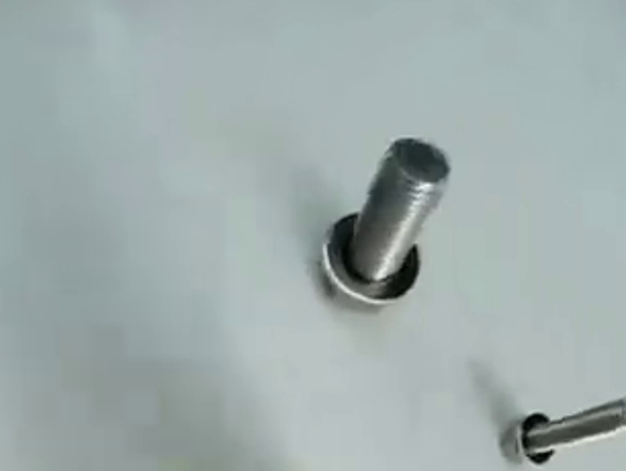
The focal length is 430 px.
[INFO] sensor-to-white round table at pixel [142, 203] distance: 17.7 cm
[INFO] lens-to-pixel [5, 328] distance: 14.0 cm
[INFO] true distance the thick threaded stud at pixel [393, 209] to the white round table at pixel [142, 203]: 11.0 cm
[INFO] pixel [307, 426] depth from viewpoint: 13.6 cm
